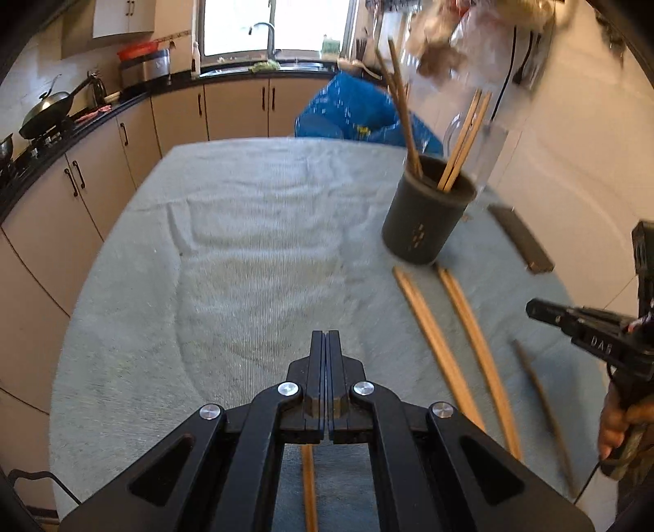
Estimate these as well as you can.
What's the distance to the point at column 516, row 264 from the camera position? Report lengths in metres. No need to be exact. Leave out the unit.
0.30
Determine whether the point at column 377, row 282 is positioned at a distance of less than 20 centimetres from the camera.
no
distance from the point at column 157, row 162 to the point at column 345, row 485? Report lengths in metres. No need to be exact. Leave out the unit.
1.73
